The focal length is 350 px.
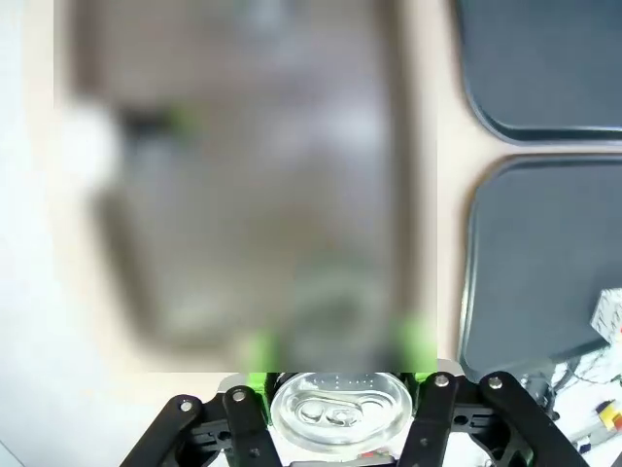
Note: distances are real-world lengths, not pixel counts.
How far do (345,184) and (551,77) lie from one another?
226 mm

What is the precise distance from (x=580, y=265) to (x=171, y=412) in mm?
415

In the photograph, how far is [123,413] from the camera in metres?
0.417

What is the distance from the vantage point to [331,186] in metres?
0.293

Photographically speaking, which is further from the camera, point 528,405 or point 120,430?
point 120,430

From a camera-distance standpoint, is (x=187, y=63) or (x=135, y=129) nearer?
(x=187, y=63)

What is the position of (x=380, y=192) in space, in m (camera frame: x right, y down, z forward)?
(0.059, -0.039, 0.295)

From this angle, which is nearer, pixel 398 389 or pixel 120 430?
pixel 398 389

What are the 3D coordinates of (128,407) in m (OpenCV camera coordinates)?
(-0.256, 0.237, 0.410)

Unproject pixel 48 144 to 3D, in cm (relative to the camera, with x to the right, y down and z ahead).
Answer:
(-27.0, -9.6, 28.1)

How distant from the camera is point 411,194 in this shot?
0.971 feet

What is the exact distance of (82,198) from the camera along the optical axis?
302 millimetres

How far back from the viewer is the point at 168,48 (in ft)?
0.826

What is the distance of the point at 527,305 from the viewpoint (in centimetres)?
33.5

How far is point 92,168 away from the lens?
11.42 inches

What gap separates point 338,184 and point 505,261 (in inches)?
7.34

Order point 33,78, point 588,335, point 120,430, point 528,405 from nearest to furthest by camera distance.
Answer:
1. point 528,405
2. point 33,78
3. point 588,335
4. point 120,430

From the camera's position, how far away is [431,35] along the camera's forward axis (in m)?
0.247

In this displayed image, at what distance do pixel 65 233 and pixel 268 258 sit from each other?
22.7 centimetres

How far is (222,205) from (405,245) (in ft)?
0.550

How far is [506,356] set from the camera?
1.177ft

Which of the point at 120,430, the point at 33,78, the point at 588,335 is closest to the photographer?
the point at 33,78

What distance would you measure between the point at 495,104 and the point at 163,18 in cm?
29.6
